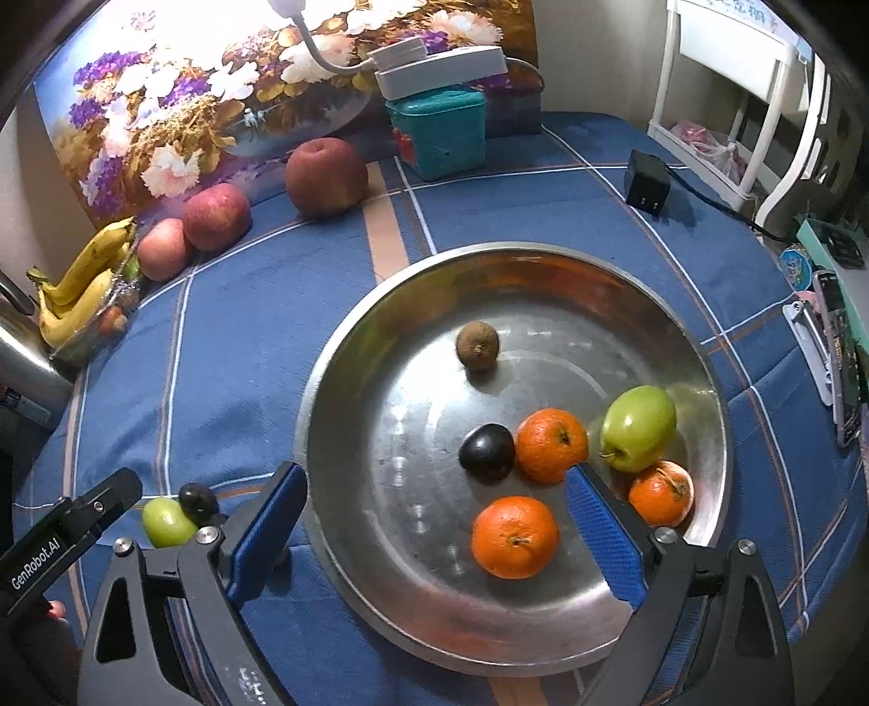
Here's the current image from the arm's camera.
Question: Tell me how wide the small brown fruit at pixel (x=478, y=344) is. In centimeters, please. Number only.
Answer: 2.4

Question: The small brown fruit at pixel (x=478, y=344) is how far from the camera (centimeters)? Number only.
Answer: 17.7

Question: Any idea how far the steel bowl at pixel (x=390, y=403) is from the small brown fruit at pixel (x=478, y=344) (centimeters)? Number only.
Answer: 6.0

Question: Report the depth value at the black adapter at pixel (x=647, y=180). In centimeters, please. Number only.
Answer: 21.8

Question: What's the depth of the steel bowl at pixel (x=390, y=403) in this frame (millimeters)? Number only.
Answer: 191

